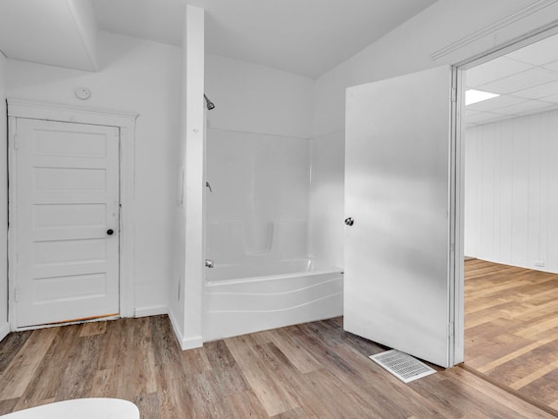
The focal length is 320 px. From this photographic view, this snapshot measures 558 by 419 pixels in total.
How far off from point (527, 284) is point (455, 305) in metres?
2.98

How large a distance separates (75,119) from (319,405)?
9.98 ft

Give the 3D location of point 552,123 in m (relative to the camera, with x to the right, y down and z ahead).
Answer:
(4.22, -1.33, 4.82)

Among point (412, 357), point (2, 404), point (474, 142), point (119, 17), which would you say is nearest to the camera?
point (2, 404)

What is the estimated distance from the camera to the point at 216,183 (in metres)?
3.64

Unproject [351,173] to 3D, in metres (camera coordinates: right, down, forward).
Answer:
(0.63, -0.32, 2.77)

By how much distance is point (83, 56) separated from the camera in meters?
2.71

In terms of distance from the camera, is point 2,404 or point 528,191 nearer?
point 2,404

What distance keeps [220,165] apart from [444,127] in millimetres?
2330

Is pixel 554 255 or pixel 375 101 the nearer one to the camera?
pixel 375 101

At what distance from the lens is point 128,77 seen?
3.12 m

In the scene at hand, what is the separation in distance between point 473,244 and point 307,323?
466 centimetres

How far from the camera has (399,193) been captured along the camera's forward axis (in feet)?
7.97

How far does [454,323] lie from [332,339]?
95 cm

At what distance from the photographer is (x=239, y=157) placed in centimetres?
373

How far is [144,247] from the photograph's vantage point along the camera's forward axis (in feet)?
10.5

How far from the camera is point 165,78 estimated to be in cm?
324

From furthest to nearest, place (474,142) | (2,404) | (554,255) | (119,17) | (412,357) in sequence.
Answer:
1. (474,142)
2. (554,255)
3. (119,17)
4. (412,357)
5. (2,404)

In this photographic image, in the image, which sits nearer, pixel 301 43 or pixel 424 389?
pixel 424 389

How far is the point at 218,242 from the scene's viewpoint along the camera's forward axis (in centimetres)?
362

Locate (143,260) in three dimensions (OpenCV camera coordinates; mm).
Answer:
(-1333, 503, 3205)

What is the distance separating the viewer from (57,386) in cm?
202

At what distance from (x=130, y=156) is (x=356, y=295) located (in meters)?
2.47
